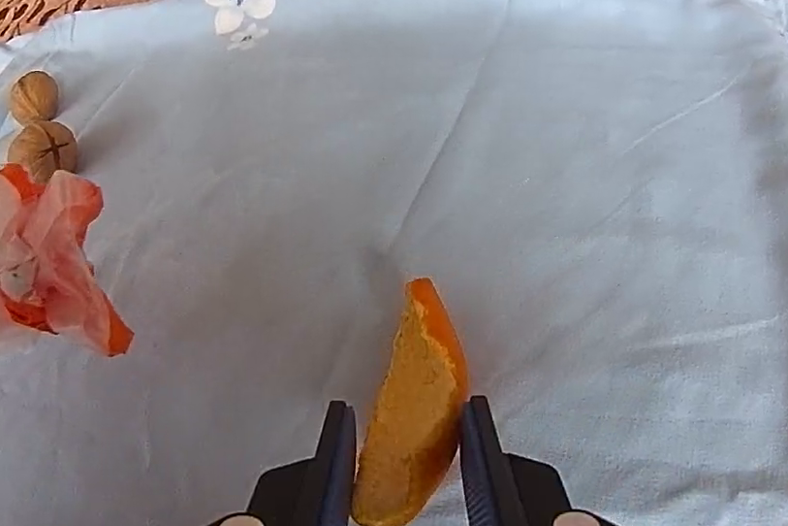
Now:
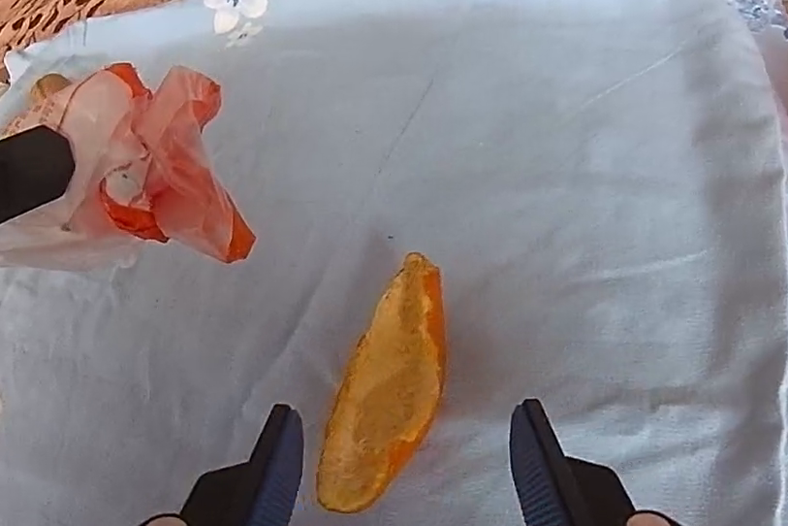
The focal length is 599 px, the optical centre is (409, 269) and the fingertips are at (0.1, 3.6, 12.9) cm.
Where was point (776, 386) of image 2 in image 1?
out of view
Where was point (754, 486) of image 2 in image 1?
out of view
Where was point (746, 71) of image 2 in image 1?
out of view
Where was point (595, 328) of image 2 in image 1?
[668, 404]
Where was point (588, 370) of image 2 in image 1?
[662, 452]
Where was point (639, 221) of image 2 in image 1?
[706, 281]
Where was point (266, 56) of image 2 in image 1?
[273, 64]
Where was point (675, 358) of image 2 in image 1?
[752, 439]
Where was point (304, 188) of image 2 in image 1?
[323, 223]
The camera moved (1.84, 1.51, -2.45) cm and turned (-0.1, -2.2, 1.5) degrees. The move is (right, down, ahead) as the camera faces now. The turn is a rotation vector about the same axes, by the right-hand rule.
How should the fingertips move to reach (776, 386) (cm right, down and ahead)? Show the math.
Same point in image 1: out of view, so can't triangulate
Depth by eye ≈ 12.1 cm
Right of the camera ≈ 8.7 cm
Down from the camera ≈ 2.8 cm
Offset = (right, down, depth) − fingertips = (8.7, 2.8, 12.1) − (0.1, 3.6, 12.9) = (8.6, -0.8, -0.8) cm
Between the fingers? no
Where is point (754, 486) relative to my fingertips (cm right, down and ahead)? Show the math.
Same point in image 1: out of view, so can't triangulate
Depth by eye ≈ 11.1 cm
Right of the camera ≈ 7.7 cm
Down from the camera ≈ 4.8 cm
Offset = (right, down, depth) − fingertips = (7.7, 4.8, 11.1) − (0.1, 3.6, 12.9) = (7.6, 1.2, -1.8) cm
Between the fingers? no
